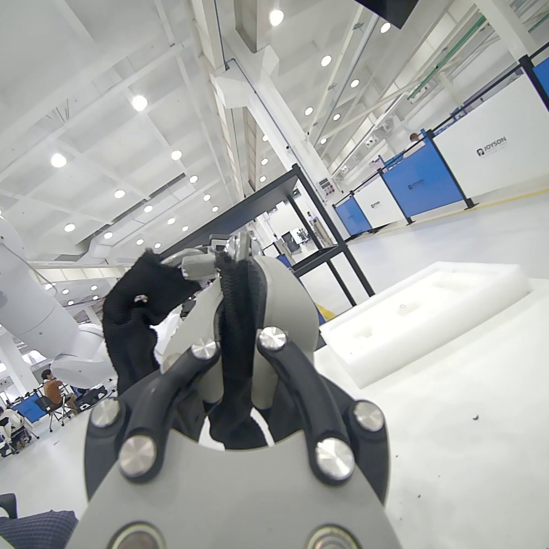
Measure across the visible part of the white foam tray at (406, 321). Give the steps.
True size: about 30.2 cm
Edges: (338, 358), (509, 264)
Apparent size = sqrt((509 - 338)^2 + (358 - 264)^2) = 195 px
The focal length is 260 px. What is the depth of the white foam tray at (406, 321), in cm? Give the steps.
Distance from the camera = focal length * true size / apparent size = 260 * 30.2 / 195 = 40.3 cm
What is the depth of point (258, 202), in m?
1.046
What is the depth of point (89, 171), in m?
4.738
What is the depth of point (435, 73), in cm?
446.8
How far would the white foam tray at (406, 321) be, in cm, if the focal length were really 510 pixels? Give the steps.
Distance from the camera = focal length * true size / apparent size = 510 * 30.2 / 195 = 79.0 cm
